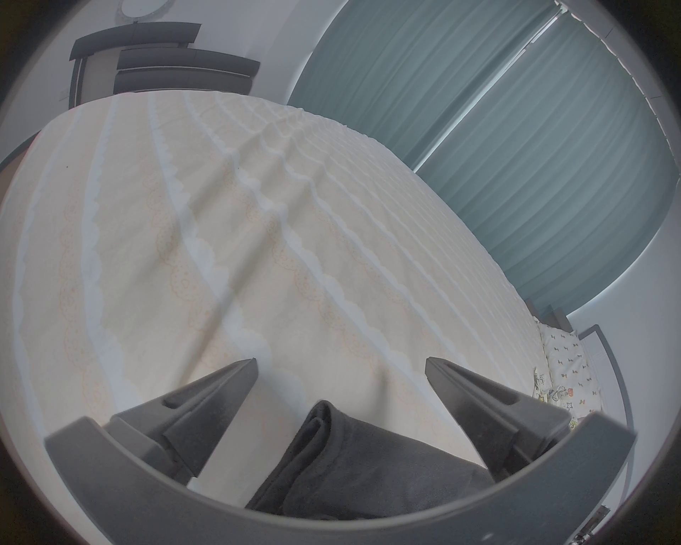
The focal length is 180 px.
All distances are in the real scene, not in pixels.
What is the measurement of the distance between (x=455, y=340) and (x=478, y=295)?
0.730ft

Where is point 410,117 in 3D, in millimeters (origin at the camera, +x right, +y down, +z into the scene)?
(524, -1147, 1059)

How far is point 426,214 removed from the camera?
0.471m

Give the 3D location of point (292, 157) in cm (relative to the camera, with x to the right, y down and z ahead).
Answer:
(-7.0, -17.0, 24.1)

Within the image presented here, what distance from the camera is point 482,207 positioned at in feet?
3.550

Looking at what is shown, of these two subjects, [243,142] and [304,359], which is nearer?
[304,359]

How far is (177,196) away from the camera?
11.2 centimetres

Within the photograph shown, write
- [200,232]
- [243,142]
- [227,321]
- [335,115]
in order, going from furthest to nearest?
[335,115] > [243,142] > [200,232] > [227,321]

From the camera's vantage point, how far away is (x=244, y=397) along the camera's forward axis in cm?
7.3

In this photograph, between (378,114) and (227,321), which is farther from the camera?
(378,114)

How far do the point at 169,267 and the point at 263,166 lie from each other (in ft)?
0.537

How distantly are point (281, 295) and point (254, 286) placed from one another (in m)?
0.019

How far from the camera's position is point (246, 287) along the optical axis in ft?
0.360

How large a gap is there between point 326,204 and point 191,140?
0.652 ft

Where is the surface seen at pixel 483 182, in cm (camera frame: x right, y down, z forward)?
(101.4, -63.3, 100.7)

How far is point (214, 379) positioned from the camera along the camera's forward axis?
0.199 ft

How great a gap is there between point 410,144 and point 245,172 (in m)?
1.452

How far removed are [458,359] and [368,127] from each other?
1.679m

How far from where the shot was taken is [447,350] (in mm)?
183

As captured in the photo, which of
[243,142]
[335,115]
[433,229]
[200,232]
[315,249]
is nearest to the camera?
[200,232]

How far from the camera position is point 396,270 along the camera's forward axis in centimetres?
21.4

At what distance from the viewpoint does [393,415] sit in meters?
0.109

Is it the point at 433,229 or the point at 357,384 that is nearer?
the point at 357,384
